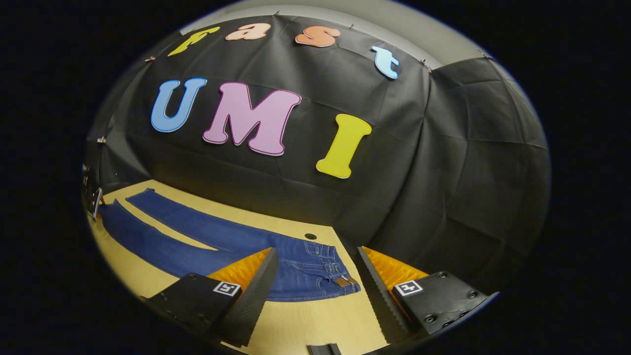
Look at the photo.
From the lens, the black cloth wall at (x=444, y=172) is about 57cm away.
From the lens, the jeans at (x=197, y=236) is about 37cm away.
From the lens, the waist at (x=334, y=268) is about 42cm away.
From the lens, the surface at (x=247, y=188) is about 64cm away.
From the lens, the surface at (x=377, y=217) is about 87cm away.
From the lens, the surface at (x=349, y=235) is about 89cm away.
